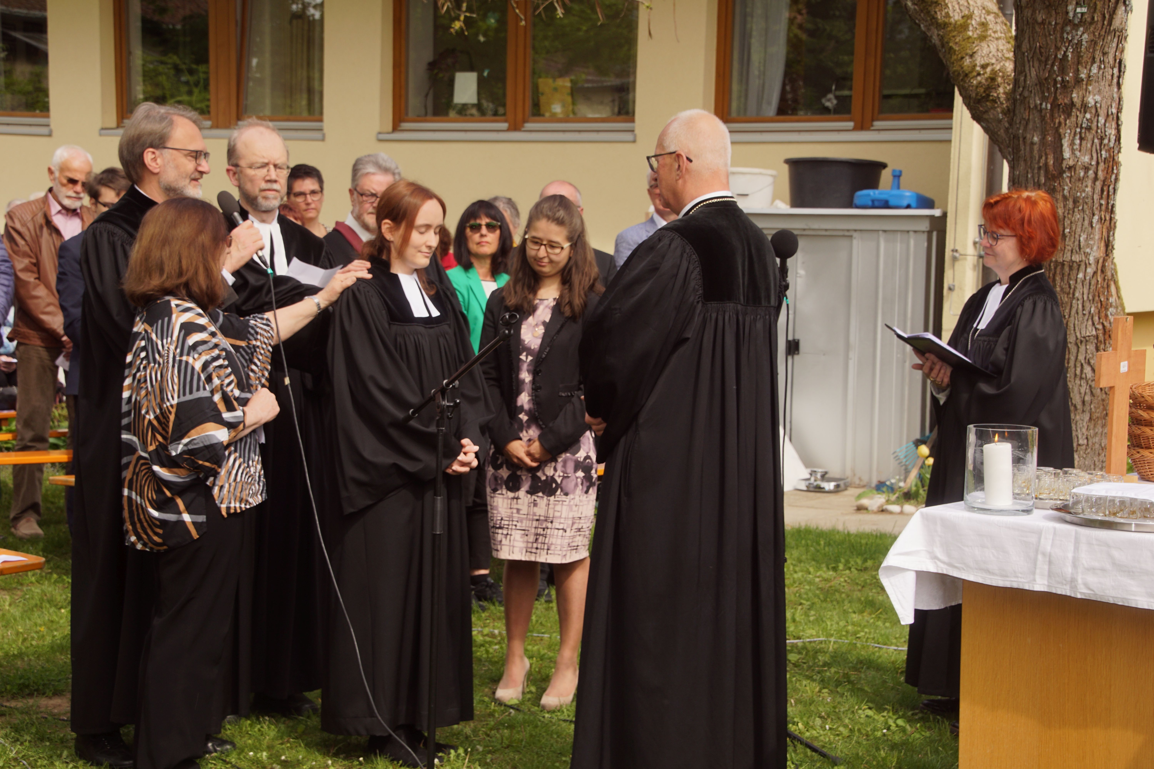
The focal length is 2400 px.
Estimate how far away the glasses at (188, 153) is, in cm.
677.0
